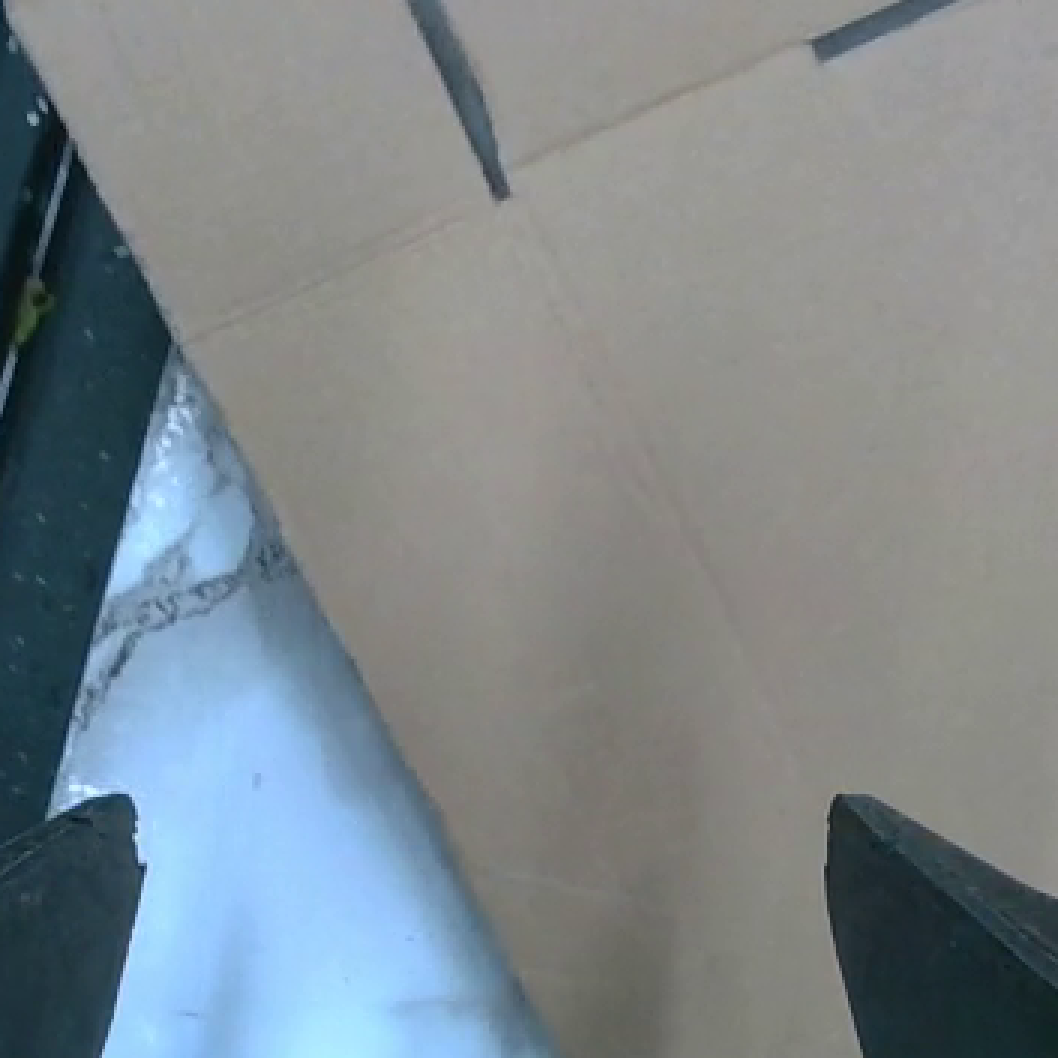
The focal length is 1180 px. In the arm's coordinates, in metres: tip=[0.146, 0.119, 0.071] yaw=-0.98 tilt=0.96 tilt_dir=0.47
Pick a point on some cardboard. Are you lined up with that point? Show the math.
Cardboard: pixel (942, 418)
Going straight down, the gripper lands at: (445, 817)
Gap right in the image ≈ 0.089 m
Gap up in the image ≈ 0.069 m
Image right, in the arm's axes = (cos(yaw), sin(yaw)) = (cos(-0.98), sin(-0.98)) = (0.557, -0.830)
Image up, in the arm's axes = (-sin(yaw), cos(yaw)) = (0.830, 0.557)
Move = gap right × image right + gap up × image up = 0.089 × (0.557, -0.830) + 0.069 × (0.830, 0.557) = (0.107, -0.035) m
Goal = tip + move = (0.146, 0.119) + (0.107, -0.035) = (0.253, 0.084) m
Distance to move = √(0.107² + (-0.035)²) = 0.113 m
Lined up (within 0.02 m)? 0.113 ≥ 0.02, so no
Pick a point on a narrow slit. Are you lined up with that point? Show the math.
Narrow slit: pixel (915, 4)
Going straight down, the gripper lands at: (445, 817)
Gap right in the image ≈ 0.083 m
Gap up in the image ≈ 0.140 m
Image right, in the arm's axes = (cos(yaw), sin(yaw)) = (cos(-0.98), sin(-0.98)) = (0.557, -0.830)
Image up, in the arm's axes = (-sin(yaw), cos(yaw)) = (0.830, 0.557)
Move = gap right × image right + gap up × image up = 0.083 × (0.557, -0.830) + 0.140 × (0.830, 0.557) = (0.162, 0.009) m
Goal = tip + move = (0.146, 0.119) + (0.162, 0.009) = (0.308, 0.128) m
Distance to move = √(0.162² + 0.009²) = 0.162 m
Lined up (within 0.02 m)? 0.162 ≥ 0.02, so no
